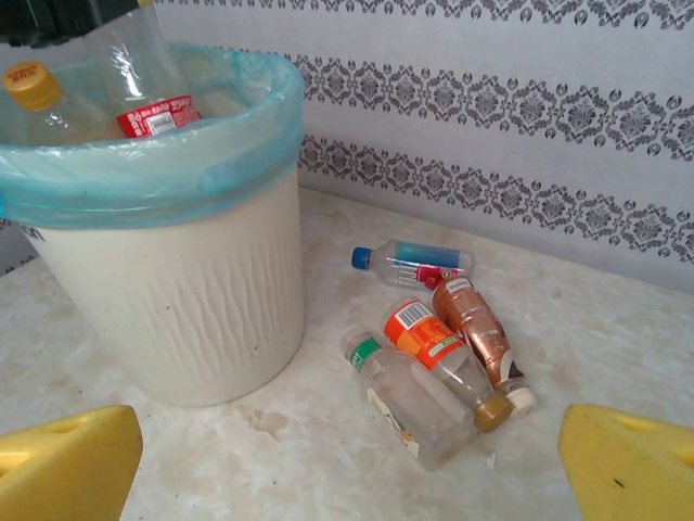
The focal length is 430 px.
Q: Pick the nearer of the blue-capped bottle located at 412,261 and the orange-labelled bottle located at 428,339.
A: orange-labelled bottle
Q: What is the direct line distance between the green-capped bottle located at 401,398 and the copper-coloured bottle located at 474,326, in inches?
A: 4.8
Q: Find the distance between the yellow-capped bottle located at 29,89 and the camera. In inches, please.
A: 11.1
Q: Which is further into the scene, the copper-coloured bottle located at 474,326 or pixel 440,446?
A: copper-coloured bottle located at 474,326
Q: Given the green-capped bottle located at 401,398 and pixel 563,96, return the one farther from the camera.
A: pixel 563,96
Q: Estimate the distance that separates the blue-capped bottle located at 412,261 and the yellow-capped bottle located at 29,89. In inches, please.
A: 16.9
